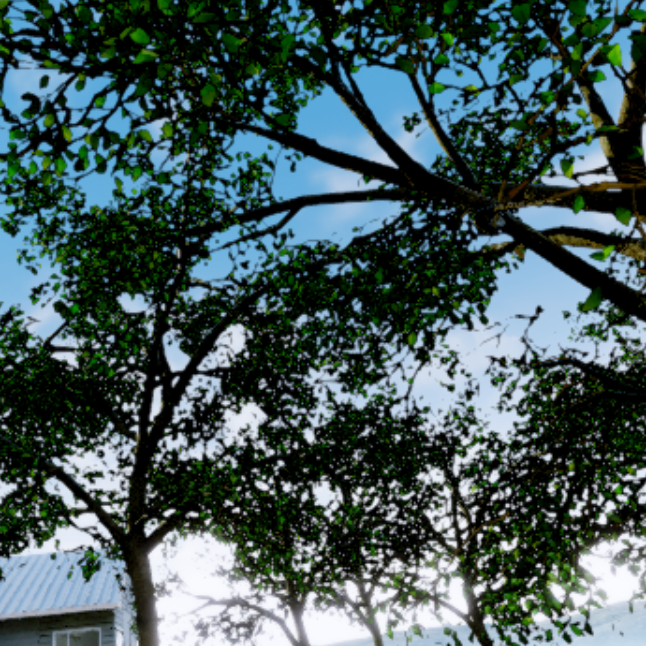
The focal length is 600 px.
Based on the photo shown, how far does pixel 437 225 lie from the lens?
21.7ft

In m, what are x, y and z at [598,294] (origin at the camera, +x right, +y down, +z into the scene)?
(0.94, -0.09, 2.37)

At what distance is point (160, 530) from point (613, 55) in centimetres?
1316

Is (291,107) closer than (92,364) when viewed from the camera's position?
No

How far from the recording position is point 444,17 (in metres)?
6.69

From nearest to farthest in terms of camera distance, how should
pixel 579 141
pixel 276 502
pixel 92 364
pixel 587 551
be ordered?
pixel 579 141, pixel 92 364, pixel 587 551, pixel 276 502

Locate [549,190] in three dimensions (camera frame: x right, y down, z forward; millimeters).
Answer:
(2256, -1362, 6909)

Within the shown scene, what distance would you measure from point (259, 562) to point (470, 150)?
25.5 feet

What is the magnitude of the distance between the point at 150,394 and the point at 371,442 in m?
7.41

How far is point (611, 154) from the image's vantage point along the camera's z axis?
262 inches

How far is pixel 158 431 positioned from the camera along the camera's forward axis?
14.1 meters

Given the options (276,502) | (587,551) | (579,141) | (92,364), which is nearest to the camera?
(579,141)

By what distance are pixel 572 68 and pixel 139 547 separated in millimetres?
12795

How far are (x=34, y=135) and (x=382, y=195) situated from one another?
16.2ft

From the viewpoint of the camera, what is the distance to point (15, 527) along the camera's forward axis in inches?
657

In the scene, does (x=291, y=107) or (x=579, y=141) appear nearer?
(x=579, y=141)

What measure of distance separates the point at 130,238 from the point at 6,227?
2282 millimetres

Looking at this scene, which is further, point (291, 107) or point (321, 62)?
point (291, 107)

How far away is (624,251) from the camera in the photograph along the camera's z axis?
279 inches

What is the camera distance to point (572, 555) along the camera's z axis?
6237mm

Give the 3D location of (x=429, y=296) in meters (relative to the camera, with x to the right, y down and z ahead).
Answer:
(0.81, -0.20, 5.19)

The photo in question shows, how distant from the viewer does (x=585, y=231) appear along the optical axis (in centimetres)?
713

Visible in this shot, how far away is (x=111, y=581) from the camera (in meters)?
24.6
